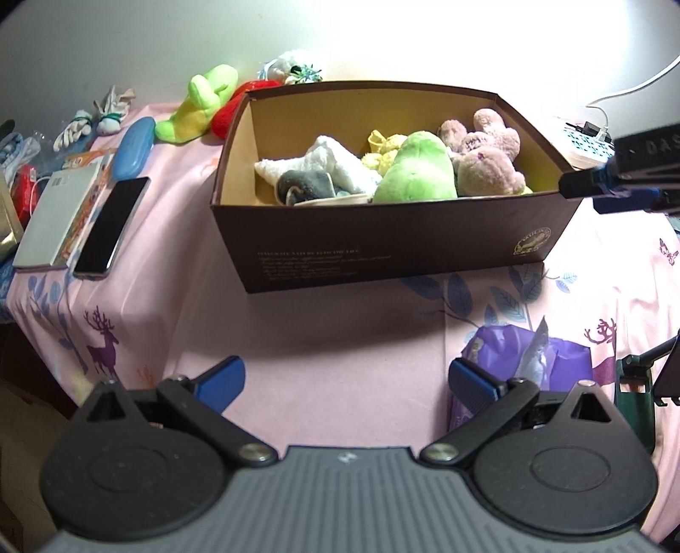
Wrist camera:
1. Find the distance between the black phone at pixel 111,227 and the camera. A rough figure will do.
Close to 14 inches.
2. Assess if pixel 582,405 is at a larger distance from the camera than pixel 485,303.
no
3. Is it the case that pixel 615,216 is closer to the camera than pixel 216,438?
no
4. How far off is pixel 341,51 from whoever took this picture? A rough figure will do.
20 inches from the camera.
